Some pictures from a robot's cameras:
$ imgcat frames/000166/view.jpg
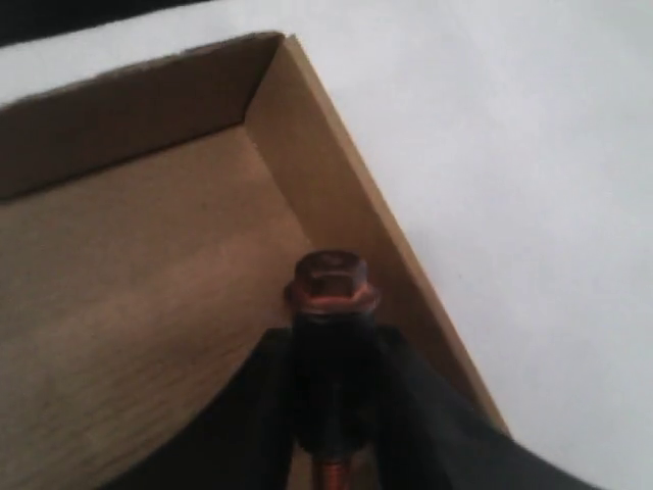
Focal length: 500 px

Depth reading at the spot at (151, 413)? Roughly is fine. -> 149 millimetres
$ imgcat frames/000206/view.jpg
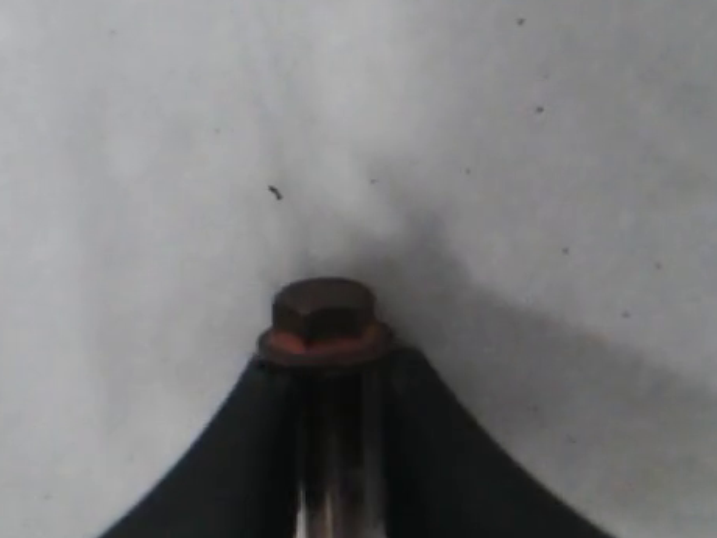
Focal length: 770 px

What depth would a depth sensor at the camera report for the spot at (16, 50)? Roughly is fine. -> 129 millimetres
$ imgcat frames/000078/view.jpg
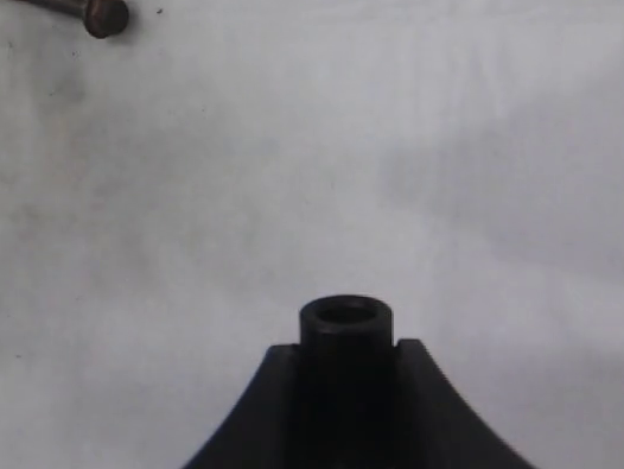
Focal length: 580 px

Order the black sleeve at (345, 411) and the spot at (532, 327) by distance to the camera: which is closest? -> The black sleeve at (345, 411)
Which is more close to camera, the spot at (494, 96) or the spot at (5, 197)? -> The spot at (494, 96)
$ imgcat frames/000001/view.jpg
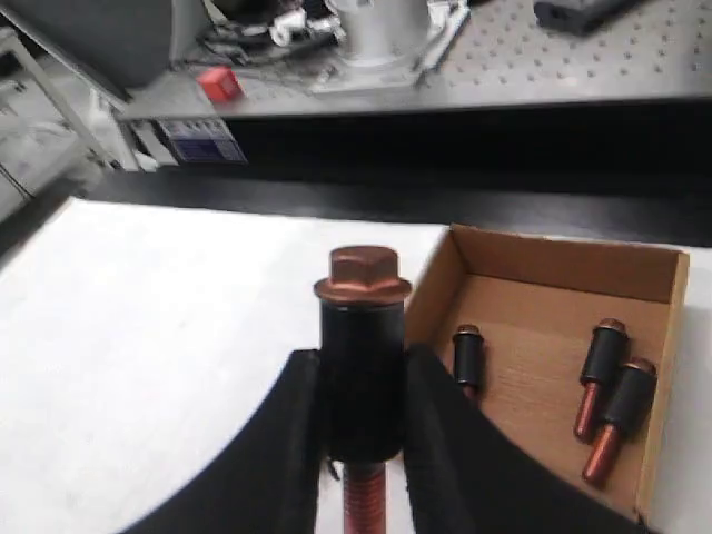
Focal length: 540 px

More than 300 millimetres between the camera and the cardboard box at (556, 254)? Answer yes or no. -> Yes
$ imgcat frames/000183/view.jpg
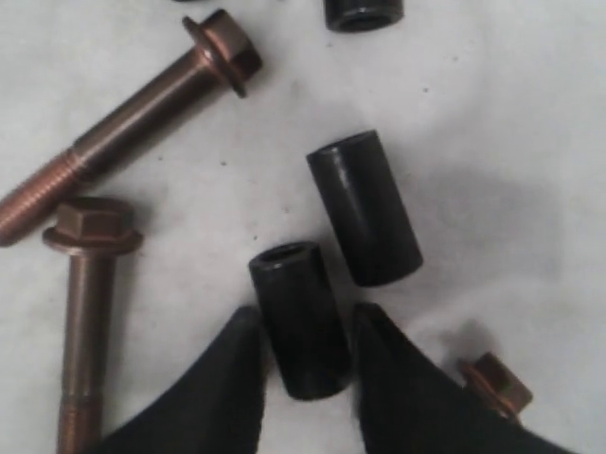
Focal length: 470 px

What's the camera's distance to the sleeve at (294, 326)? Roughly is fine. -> 104 millimetres
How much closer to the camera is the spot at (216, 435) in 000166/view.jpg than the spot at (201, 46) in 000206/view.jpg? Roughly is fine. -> 49 millimetres
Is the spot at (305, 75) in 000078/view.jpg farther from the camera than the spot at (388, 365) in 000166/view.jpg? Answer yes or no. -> Yes
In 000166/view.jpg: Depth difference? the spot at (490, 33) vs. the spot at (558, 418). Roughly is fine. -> 39 millimetres
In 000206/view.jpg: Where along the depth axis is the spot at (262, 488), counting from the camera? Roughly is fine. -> 85 millimetres
